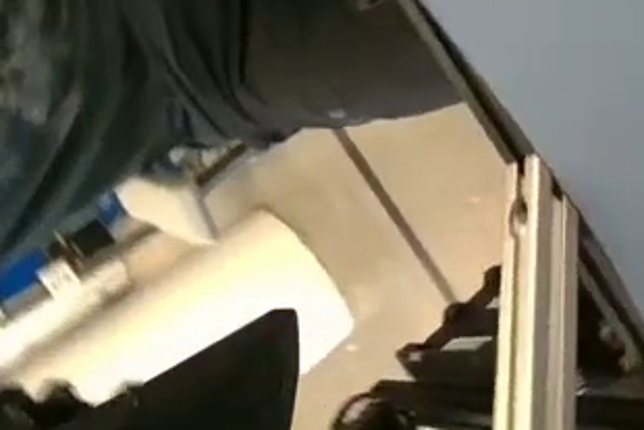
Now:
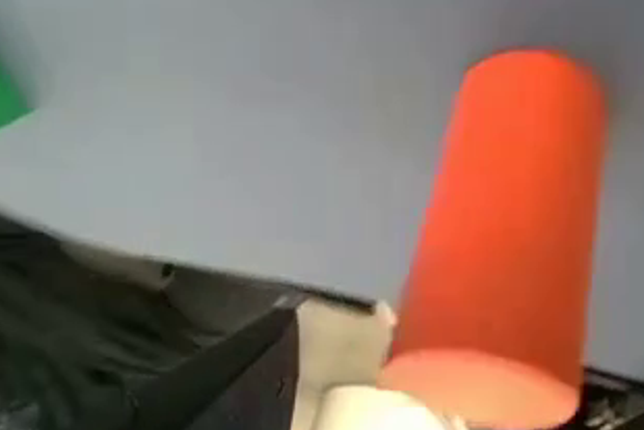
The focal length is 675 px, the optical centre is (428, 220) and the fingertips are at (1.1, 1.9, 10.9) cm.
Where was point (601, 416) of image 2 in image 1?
[626, 357]
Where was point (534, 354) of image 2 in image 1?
out of view
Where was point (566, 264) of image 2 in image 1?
out of view
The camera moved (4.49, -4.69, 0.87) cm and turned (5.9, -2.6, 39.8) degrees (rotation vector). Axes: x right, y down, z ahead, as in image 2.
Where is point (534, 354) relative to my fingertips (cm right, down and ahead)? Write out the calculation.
Same point in image 1: out of view, so can't triangulate
Estimated depth: about 9.2 cm
Right of the camera = (x - centre x) * depth / focal length = (534 - 428) * 9.2 / 675 = 1.4 cm
Down from the camera = (y - centre y) * depth / focal length = (354 - 220) * 9.2 / 675 = 1.8 cm
From the fingertips = (right, down, depth) - fingertips = (1.4, 1.8, 9.2) - (1.1, 1.9, 10.9) = (0.3, -0.1, -1.7) cm
Between the fingers? yes
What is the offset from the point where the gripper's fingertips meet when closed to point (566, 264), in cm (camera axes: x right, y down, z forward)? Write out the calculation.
Same point in image 1: out of view, so can't triangulate
Estimated depth: about 10.3 cm
Right of the camera = (x - centre x) * depth / focal length = (566 - 428) * 10.3 / 675 = 2.1 cm
Down from the camera = (y - centre y) * depth / focal length = (264 - 220) * 10.3 / 675 = 0.7 cm
From the fingertips = (right, down, depth) - fingertips = (2.1, 0.7, 10.3) - (1.1, 1.9, 10.9) = (1.0, -1.2, -0.6) cm
Between the fingers? maybe
